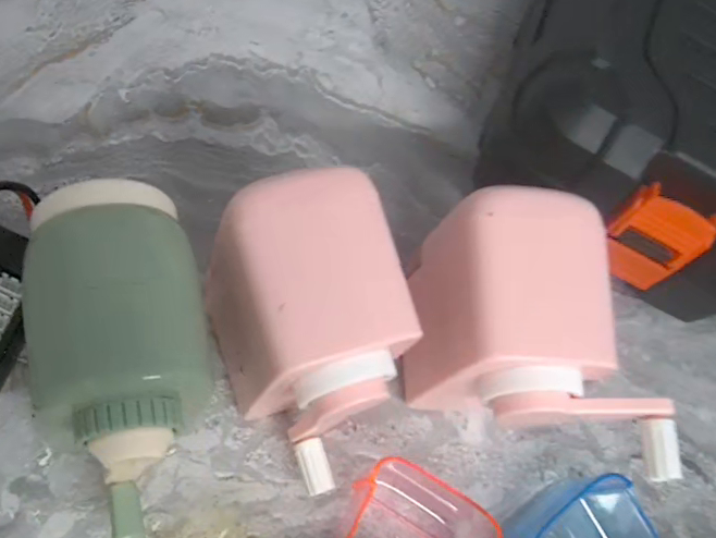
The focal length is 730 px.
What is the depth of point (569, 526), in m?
0.314
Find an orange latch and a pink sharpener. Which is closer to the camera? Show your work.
Orange latch: pixel (657, 218), depth ≈ 29.1 cm
Pink sharpener: pixel (309, 300), depth ≈ 23.2 cm
Compare the depths: 23.2 < 29.1
Closer: pink sharpener
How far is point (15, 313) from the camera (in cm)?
27.3
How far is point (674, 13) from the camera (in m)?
0.296
